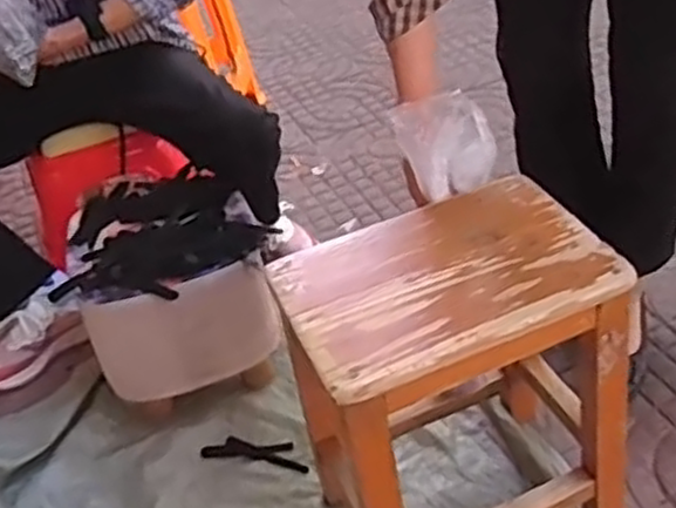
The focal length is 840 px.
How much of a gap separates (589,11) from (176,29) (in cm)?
65.1

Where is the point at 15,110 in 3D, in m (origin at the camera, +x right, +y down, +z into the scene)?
(-0.508, -0.226, 1.340)

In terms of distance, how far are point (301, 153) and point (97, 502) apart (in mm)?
833

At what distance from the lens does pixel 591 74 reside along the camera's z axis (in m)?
1.088

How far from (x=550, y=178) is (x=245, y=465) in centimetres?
55.6

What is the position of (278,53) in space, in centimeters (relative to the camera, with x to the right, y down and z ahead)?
(-14.6, -49.1, 205.1)

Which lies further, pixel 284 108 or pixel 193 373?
pixel 284 108

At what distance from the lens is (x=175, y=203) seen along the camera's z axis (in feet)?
4.078

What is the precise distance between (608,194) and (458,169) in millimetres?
304

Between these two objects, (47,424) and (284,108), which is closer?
(47,424)

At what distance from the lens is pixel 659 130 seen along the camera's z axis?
3.384 ft

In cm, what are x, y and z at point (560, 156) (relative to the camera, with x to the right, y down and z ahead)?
(29.7, -13.0, 110.9)

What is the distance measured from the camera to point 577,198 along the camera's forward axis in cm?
112.6

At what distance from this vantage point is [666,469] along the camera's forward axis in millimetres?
1048

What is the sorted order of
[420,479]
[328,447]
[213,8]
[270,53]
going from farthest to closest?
[270,53] > [213,8] > [420,479] > [328,447]

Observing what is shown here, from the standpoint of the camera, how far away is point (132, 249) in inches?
43.79

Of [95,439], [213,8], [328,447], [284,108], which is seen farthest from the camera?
[284,108]

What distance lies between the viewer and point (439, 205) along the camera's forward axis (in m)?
0.919

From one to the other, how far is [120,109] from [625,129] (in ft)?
2.461

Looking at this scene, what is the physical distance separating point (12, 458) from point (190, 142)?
1.653 ft

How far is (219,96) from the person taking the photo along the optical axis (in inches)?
46.13

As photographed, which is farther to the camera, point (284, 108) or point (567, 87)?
point (284, 108)

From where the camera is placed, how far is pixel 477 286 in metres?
0.816
